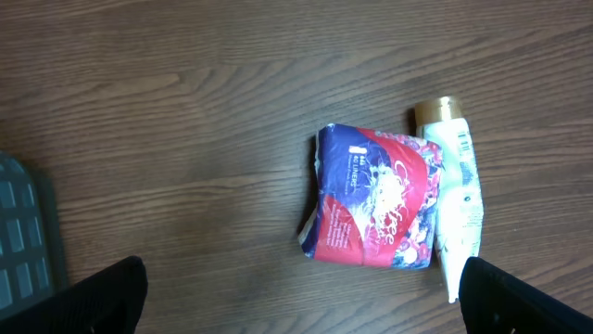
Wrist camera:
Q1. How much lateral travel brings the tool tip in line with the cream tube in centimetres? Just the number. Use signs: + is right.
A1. 14.8

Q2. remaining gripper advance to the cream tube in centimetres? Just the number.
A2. 23.0

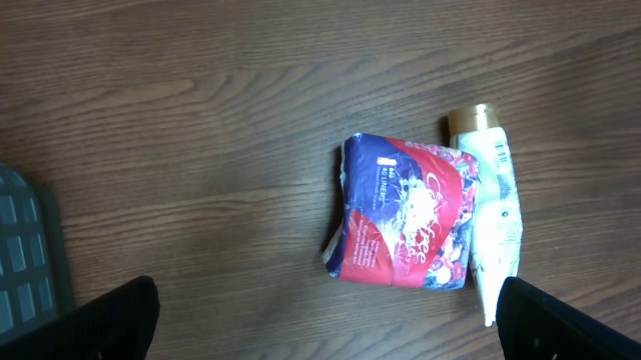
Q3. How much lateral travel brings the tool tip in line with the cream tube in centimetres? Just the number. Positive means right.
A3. 14.8

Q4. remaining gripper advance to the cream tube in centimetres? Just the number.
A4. 23.0

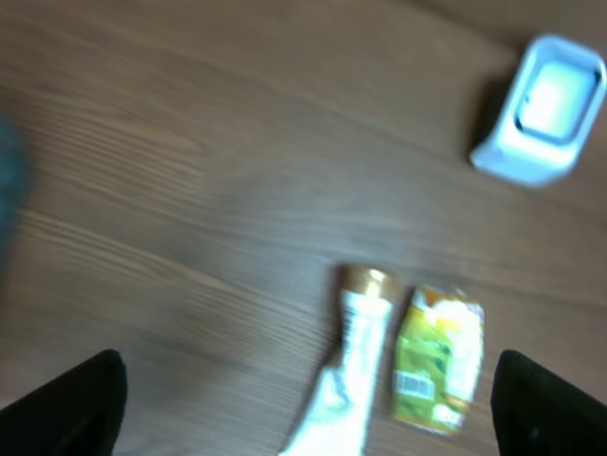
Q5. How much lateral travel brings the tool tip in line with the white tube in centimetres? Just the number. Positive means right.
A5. 2.6

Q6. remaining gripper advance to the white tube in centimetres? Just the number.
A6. 18.4

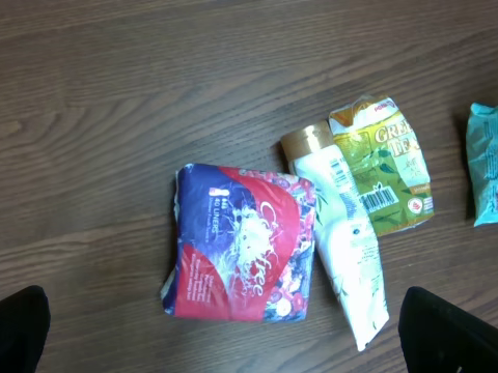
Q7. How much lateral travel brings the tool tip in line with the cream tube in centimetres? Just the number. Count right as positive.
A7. 12.0

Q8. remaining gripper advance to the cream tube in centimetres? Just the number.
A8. 18.8

